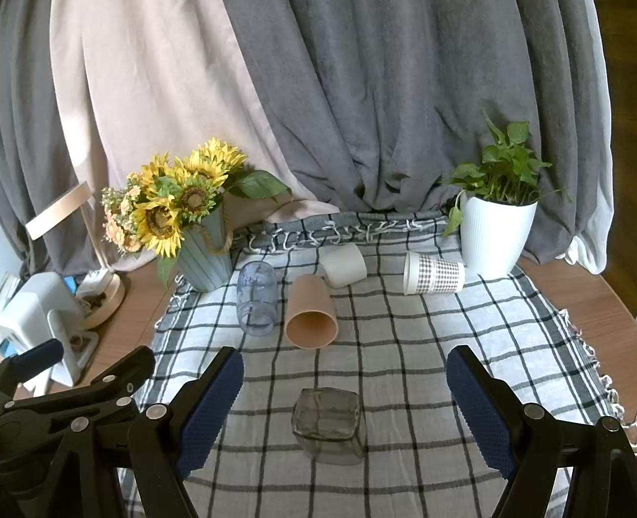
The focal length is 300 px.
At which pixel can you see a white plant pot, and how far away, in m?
(495, 230), 0.413 m

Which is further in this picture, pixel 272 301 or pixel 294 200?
pixel 294 200

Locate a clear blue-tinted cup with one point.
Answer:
(255, 297)

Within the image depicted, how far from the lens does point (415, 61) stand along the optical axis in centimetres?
39.2

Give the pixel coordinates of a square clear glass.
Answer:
[328,425]

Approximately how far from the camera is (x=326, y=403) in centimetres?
26.3

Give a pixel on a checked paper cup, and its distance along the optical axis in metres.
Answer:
[433, 272], 0.436 metres

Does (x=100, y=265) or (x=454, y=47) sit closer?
(x=454, y=47)

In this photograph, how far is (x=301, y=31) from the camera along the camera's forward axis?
0.424 meters

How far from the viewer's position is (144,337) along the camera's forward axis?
0.495 m

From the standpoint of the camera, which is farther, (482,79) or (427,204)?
(427,204)

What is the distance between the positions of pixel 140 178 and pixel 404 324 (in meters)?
0.490

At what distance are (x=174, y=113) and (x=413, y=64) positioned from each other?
0.470 metres

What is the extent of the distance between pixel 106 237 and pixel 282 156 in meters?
0.408

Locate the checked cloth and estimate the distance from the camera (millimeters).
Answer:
(438, 333), 403 millimeters

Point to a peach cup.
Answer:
(311, 319)

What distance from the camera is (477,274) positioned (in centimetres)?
48.5

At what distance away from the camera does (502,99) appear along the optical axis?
39.3 centimetres

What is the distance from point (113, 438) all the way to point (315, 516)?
272 mm

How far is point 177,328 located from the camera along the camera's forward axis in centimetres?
49.3

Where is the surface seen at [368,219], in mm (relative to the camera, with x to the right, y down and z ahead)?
(108, -86, 639)

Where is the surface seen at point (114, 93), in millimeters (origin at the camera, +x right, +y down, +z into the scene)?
(-426, -338, 439)

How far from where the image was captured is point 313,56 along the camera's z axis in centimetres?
44.9
